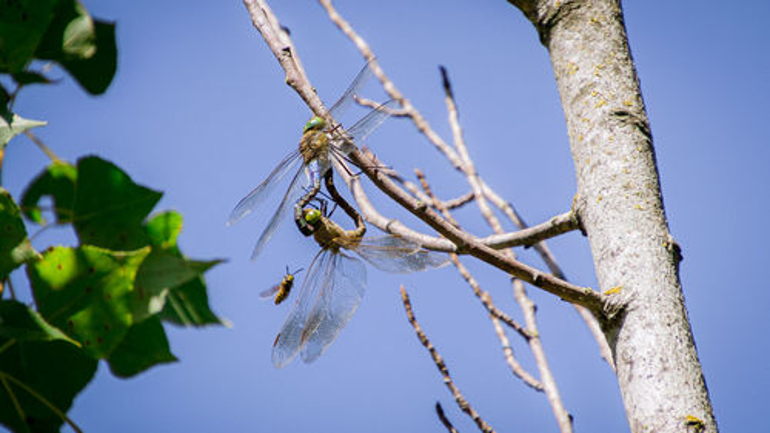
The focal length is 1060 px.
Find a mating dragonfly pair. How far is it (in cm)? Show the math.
Pixel: (333, 241)
Edge pixels: (311, 361), (367, 65)
Apparent size = √((367 − 311)² + (361 − 65)²) = 301 px
Physical size ≈ 11.7 cm
Depth = focal length × physical size ÷ apparent size = 1060 × 11.7 ÷ 301 = 41.2 cm
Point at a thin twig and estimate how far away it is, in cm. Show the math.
Pixel: (508, 253)
Edge pixels: (441, 68), (567, 432)
Apparent size = √((567 − 441)² + (432 − 68)²) = 385 px
Physical size ≈ 17.0 cm
Depth = focal length × physical size ÷ apparent size = 1060 × 17.0 ÷ 385 = 46.8 cm
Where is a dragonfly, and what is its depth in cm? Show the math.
Pixel: (311, 161)
Edge pixels: (251, 258), (370, 70)
Apparent size = √((370 − 251)² + (258 − 70)²) = 222 px
Physical size ≈ 8.6 cm
Depth = focal length × physical size ÷ apparent size = 1060 × 8.6 ÷ 222 = 41.1 cm
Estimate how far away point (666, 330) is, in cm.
33.3
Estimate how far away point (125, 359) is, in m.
0.350
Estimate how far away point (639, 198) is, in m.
0.354
